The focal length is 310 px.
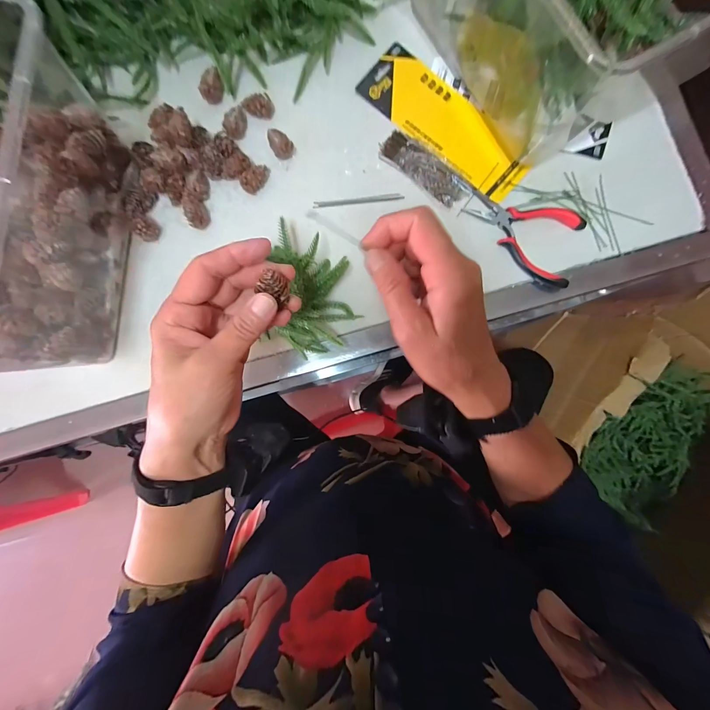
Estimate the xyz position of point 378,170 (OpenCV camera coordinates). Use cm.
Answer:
(2.8, -21.8, 36.4)

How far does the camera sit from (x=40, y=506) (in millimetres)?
995

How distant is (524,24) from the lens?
0.33m

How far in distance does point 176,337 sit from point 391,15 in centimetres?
47.2

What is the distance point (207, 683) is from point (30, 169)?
0.45 m

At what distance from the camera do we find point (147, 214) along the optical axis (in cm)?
36.3

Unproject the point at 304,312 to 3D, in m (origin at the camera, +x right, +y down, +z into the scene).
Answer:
(-0.051, -0.042, 0.310)

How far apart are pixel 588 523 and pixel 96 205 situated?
1.814 feet

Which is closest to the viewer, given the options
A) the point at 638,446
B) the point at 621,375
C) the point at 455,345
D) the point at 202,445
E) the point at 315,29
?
the point at 455,345

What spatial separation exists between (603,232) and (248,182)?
0.41m

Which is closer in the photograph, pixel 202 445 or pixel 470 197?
pixel 202 445

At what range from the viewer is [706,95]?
624 millimetres

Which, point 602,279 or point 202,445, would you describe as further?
point 602,279

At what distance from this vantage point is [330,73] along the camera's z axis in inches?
14.50

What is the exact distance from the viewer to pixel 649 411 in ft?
2.95

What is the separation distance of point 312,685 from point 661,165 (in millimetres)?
575

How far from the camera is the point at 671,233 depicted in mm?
345

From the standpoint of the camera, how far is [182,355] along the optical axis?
186 mm

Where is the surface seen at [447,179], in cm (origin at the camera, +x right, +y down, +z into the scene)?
(10.6, -19.9, 35.0)

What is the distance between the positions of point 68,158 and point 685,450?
1422 millimetres

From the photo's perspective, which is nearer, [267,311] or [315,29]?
[267,311]

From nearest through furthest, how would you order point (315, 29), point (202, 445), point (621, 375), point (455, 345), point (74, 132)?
point (455, 345)
point (202, 445)
point (74, 132)
point (315, 29)
point (621, 375)

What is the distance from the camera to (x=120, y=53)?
36.9cm
